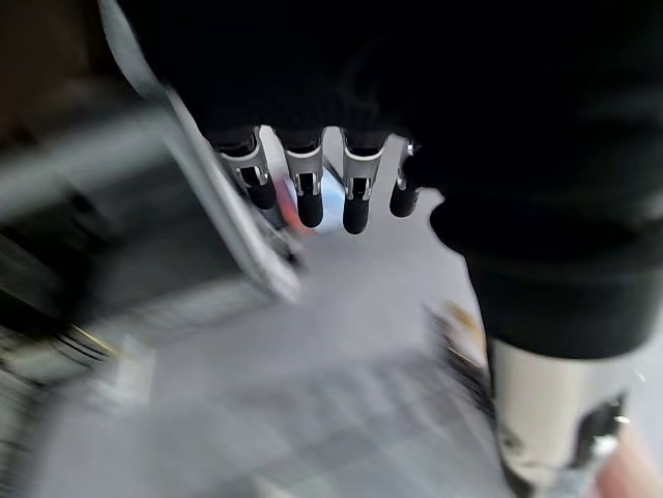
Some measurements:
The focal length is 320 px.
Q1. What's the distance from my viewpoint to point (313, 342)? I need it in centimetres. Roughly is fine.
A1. 69 centimetres.

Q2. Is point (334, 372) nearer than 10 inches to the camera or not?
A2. No.

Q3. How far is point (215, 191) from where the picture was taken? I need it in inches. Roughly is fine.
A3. 24 inches.

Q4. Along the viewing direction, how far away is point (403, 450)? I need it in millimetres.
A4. 523 millimetres.

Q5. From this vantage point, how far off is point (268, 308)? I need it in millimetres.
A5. 783 millimetres.

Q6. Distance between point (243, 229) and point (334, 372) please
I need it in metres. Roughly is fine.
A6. 0.34 metres.

